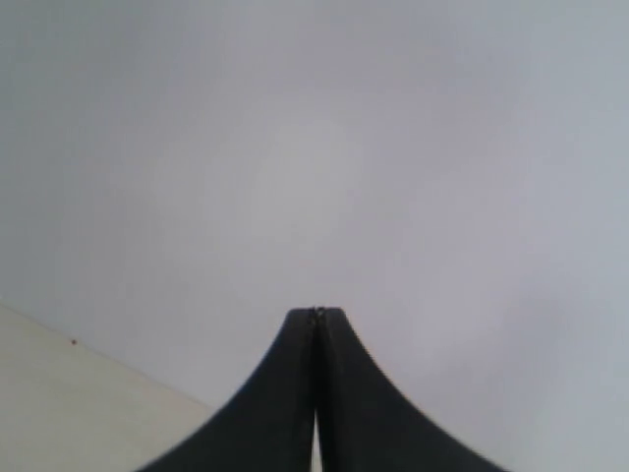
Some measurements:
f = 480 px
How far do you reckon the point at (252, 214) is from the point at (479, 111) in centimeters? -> My estimate is 31 cm.
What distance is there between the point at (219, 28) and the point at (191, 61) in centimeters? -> They're about 5 cm apart.
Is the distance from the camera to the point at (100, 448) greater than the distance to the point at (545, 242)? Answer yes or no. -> no
